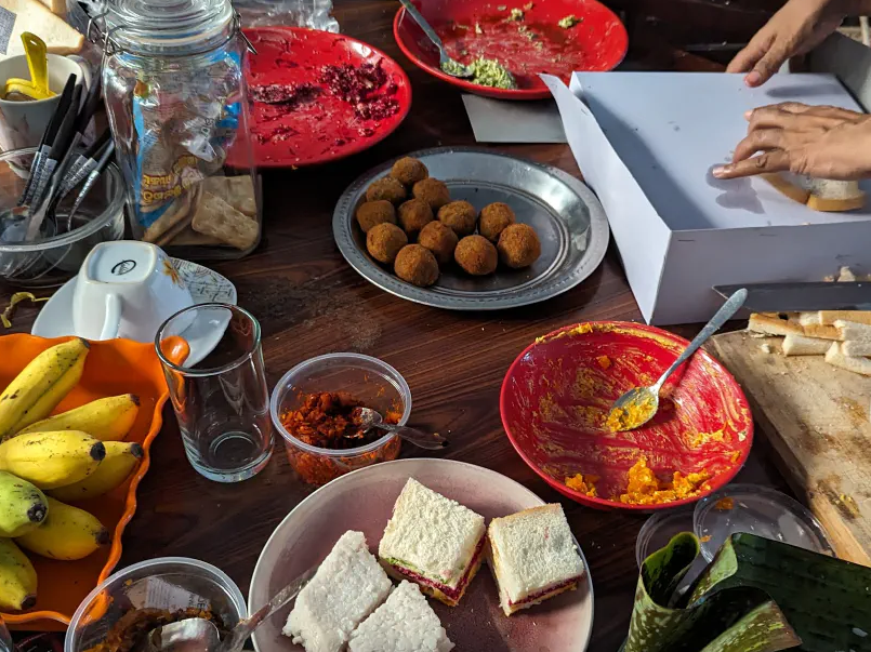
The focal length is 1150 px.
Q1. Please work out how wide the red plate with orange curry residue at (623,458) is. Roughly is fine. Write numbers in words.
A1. Twenty centimetres.

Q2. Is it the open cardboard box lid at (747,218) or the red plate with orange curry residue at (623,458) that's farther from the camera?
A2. The open cardboard box lid.

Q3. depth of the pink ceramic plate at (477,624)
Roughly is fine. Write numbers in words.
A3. Seventy-six centimetres.

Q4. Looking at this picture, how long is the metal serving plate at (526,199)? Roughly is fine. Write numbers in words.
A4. Twenty-six centimetres.

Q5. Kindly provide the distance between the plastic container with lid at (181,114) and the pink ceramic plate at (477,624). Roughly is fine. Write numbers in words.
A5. Forty-nine centimetres.

